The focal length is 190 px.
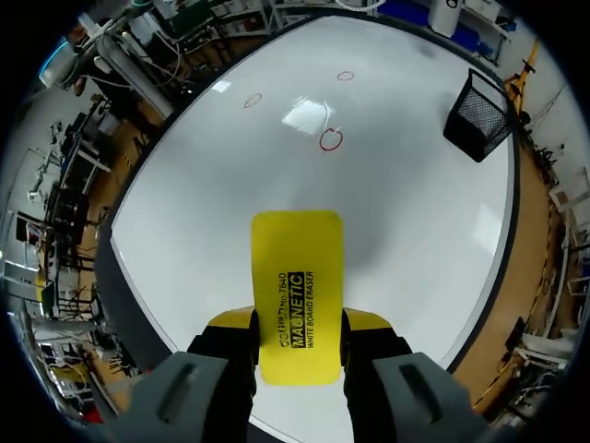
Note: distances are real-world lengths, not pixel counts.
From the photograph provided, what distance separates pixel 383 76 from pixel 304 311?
0.357 metres

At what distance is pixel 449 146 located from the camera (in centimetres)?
18.8

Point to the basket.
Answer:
[479,114]

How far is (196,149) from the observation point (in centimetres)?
25.9

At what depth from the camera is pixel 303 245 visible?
0.096 meters

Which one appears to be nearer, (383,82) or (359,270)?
(359,270)

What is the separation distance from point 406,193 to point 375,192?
3.6 centimetres

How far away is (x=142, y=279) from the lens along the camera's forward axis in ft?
0.745

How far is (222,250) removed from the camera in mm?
210

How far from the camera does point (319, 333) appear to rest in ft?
0.289

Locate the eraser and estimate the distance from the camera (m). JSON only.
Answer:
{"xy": [297, 295], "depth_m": 0.091}

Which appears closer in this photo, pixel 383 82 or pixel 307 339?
pixel 307 339

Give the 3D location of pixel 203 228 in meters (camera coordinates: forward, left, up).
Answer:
(0.222, 0.120, -0.003)

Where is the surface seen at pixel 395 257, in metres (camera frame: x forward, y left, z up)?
(0.175, -0.096, -0.031)

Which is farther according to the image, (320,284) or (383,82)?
(383,82)

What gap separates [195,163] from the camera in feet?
0.822

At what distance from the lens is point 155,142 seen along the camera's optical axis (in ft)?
0.980

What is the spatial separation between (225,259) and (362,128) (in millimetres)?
230

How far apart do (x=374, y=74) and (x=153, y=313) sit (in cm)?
52.4
